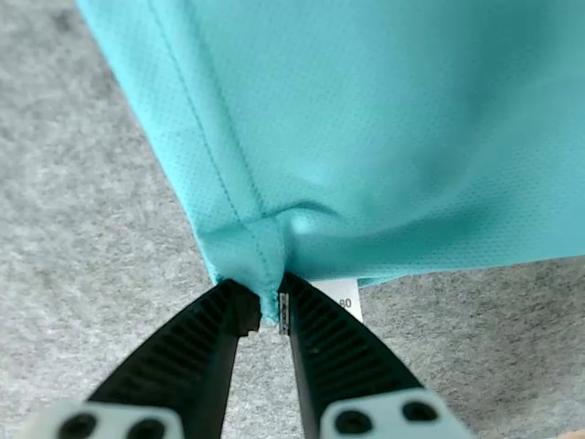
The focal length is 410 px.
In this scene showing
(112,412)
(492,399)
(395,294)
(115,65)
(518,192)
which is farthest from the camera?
(492,399)

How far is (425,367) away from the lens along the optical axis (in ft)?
0.618

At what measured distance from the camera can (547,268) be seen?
154mm

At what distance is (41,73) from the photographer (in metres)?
0.096

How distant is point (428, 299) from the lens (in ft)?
0.525

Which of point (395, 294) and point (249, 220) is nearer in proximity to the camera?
point (249, 220)

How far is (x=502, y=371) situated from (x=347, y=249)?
12.4 cm

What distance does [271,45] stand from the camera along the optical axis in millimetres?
92

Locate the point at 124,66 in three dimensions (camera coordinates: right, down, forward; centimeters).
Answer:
(-3.5, -3.3, 9.3)

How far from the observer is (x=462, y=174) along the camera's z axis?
117mm

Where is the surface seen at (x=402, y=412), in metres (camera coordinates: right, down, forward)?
(0.021, 0.035, 0.073)

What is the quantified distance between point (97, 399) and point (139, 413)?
0.013 m

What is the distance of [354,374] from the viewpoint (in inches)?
3.34

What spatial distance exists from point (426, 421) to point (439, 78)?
0.075 meters

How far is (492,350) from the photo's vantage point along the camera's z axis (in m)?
0.185

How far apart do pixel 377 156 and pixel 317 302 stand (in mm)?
42

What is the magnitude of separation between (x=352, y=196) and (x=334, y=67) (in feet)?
0.123

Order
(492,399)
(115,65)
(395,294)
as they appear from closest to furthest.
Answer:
1. (115,65)
2. (395,294)
3. (492,399)

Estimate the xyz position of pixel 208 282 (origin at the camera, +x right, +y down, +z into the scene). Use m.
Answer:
(-0.025, 0.023, 0.143)

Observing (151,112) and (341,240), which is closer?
(151,112)

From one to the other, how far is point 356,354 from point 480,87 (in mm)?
70

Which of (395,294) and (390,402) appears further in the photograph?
(395,294)

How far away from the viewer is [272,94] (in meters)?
0.099
